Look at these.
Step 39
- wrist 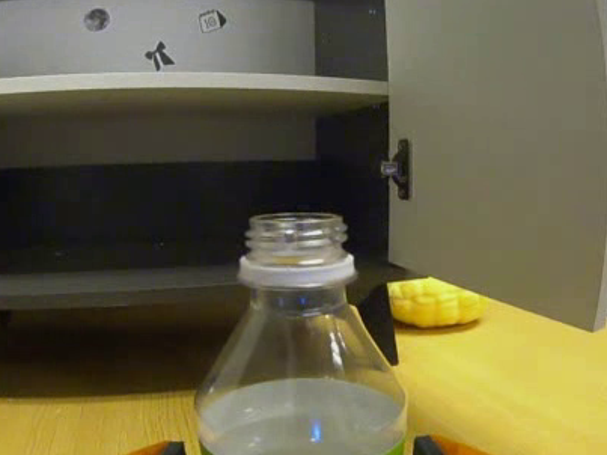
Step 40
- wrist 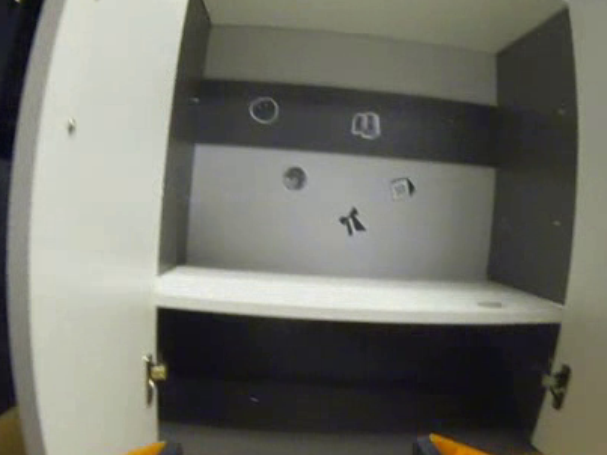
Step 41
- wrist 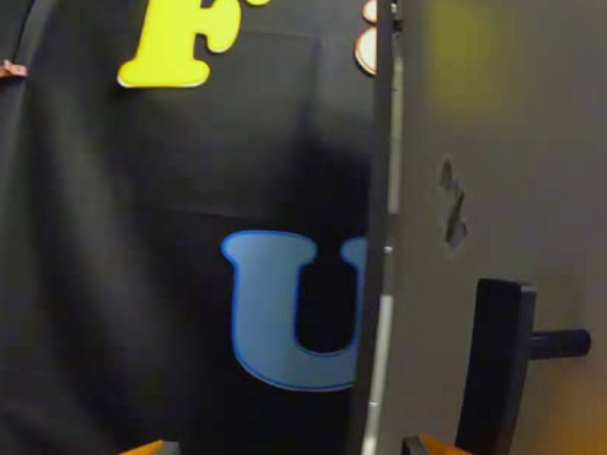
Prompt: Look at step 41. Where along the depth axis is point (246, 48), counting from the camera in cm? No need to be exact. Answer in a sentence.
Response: The distance from the camera to point (246, 48) comes out to 86cm.

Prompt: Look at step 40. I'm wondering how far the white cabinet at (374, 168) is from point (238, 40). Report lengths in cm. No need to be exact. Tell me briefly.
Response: Straight-line distance, point (238, 40) to the white cabinet at (374, 168): 33cm.

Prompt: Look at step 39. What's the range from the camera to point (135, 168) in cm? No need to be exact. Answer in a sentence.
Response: By my estimate, point (135, 168) is 63cm from the camera.

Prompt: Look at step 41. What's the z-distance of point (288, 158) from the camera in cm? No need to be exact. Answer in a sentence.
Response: From where the picture was taken, point (288, 158) is about 84cm away.

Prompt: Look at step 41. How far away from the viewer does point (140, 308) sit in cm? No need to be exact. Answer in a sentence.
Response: Point (140, 308) is at a depth of 81cm.

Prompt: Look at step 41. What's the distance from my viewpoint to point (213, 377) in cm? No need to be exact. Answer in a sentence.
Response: Point (213, 377) has a depth from the camera of 81cm.

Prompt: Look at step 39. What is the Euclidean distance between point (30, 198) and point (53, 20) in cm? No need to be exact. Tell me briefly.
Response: Straight-line distance, point (30, 198) to point (53, 20): 30cm.

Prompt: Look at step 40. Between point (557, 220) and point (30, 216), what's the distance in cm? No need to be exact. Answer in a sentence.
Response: The real-world distance between point (557, 220) and point (30, 216) is approximately 58cm.

